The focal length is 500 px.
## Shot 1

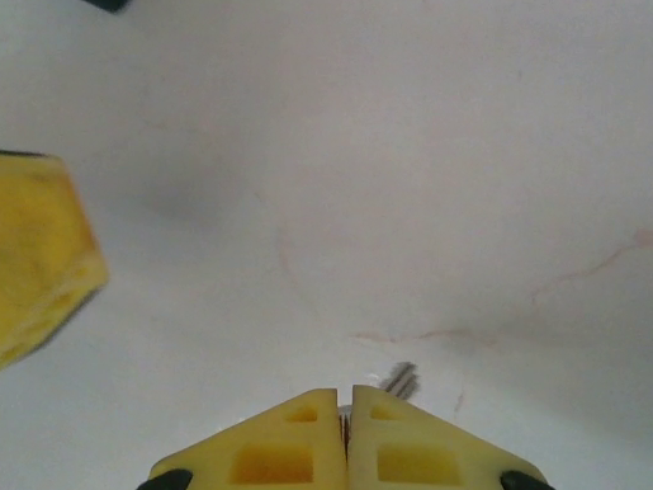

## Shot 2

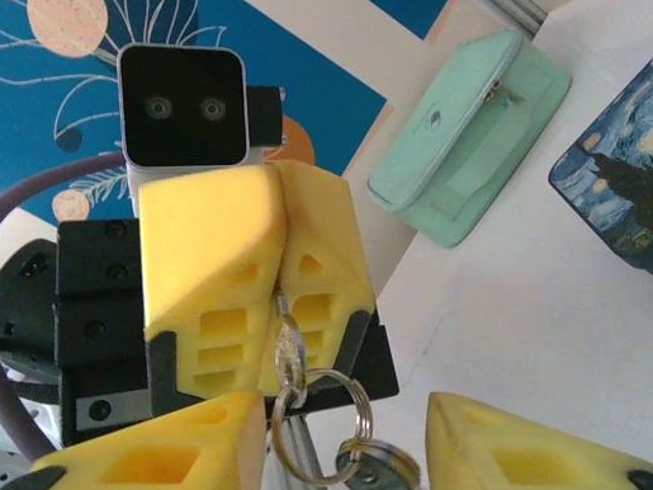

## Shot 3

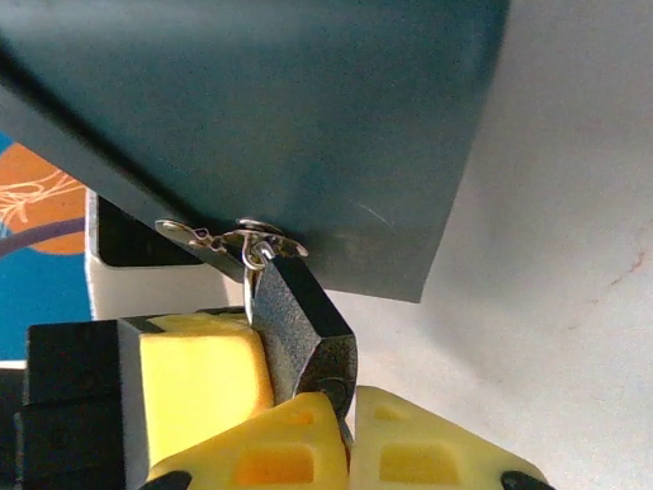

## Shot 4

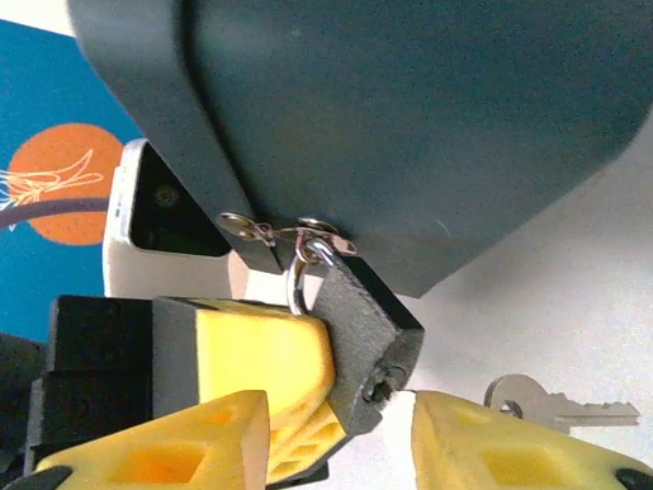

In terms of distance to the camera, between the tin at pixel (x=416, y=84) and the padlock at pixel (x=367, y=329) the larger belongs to the padlock.
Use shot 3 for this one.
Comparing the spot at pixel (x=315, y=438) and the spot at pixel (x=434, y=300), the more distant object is the spot at pixel (x=434, y=300).
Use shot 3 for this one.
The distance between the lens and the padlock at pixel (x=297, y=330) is 0.098 meters.
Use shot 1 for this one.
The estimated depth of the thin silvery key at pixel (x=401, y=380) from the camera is 0.146 meters.
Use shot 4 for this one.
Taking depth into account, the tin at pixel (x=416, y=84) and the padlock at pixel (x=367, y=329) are 0.058 meters apart.
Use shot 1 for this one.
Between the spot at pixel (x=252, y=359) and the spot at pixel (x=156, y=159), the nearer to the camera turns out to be the spot at pixel (x=252, y=359).
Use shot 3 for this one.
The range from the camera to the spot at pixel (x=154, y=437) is 0.112 meters.
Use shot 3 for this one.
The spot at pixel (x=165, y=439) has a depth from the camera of 0.111 meters.
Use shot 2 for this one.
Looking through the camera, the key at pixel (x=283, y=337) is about 0.110 meters away.
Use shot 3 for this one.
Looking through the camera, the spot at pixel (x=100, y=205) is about 0.167 meters away.
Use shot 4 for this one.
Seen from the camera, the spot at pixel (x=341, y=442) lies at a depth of 0.145 meters.
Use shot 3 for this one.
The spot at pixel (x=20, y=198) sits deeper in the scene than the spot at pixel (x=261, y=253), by 0.511 meters.
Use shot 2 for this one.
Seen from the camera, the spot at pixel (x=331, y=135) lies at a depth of 0.758 meters.
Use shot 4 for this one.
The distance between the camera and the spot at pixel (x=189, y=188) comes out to 0.121 meters.
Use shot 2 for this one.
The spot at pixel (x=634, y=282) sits 0.339 meters from the camera.
